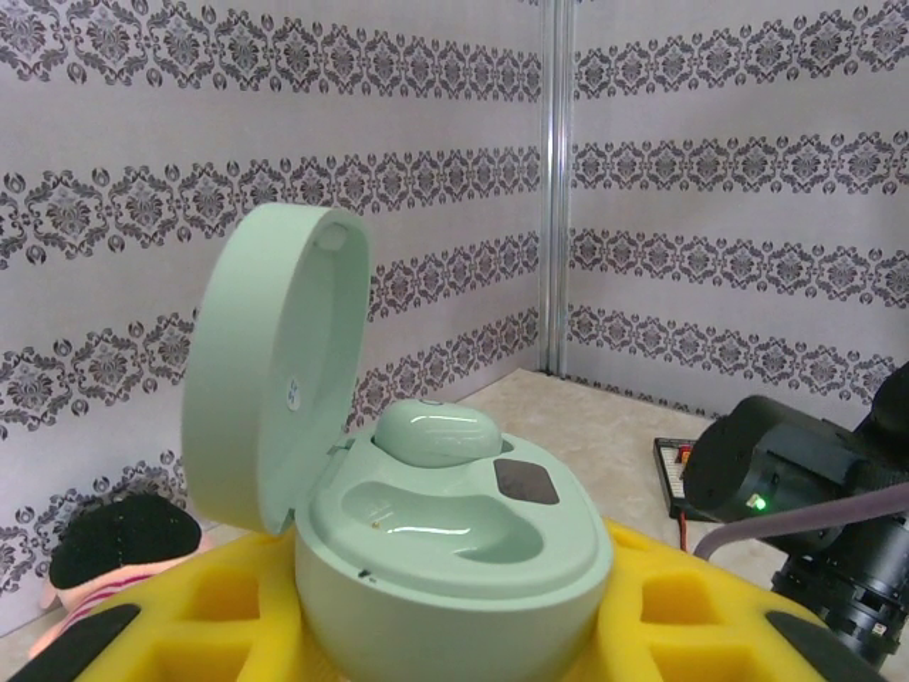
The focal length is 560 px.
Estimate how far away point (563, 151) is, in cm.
90.4
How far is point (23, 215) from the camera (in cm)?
43.2
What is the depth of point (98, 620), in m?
0.064
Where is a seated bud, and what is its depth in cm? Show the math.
Location: (433, 431)
Endpoints: (375, 427), (502, 443)
Apparent span = sqrt((502 - 375)^2 + (443 - 427)^2) = 128 px
Physical span ≈ 2.1 cm
Distance = focal length * physical span / apparent span = 560 * 2.1 / 128 = 9.2 cm
